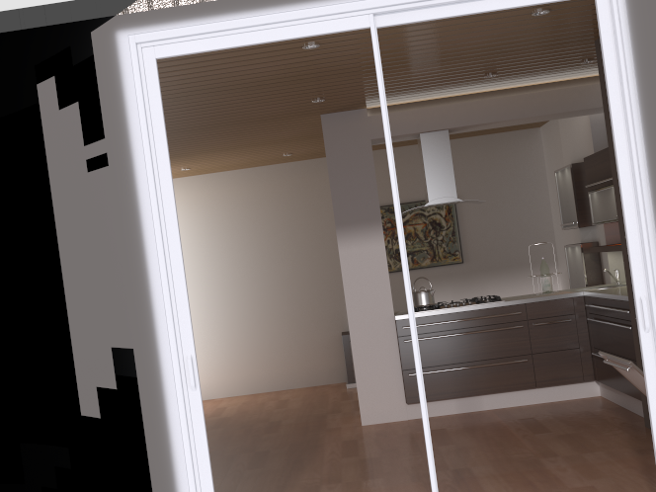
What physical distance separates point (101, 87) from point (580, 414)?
14.9ft

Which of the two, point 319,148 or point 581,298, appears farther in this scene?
point 319,148

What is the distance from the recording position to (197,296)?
10497mm

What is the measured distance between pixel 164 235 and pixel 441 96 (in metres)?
3.98

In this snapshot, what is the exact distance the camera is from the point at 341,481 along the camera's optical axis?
564 centimetres

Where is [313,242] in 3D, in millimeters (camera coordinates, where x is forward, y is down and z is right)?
(10498, -40, -174)

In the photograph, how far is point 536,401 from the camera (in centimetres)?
749

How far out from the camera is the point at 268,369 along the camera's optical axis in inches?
412

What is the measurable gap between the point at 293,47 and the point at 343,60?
1.92 feet

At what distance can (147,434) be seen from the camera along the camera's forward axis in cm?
409

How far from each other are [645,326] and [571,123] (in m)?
4.87

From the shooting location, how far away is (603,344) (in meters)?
7.05

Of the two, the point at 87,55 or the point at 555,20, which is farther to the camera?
the point at 555,20

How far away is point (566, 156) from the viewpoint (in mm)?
8961

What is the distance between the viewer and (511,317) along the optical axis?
7438 mm

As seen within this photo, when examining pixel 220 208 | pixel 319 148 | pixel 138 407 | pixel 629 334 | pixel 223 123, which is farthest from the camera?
pixel 220 208

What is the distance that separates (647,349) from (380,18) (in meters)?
1.99

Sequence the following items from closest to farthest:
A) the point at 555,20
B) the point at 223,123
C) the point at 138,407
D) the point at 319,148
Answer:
the point at 138,407, the point at 555,20, the point at 223,123, the point at 319,148

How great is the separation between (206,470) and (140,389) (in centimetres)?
50

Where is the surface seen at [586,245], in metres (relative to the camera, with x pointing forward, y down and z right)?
(8.24, 0.00, 2.40)

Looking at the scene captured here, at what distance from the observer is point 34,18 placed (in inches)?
163

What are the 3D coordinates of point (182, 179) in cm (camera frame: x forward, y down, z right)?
(1054, -80, -176)

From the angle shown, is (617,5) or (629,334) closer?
(617,5)
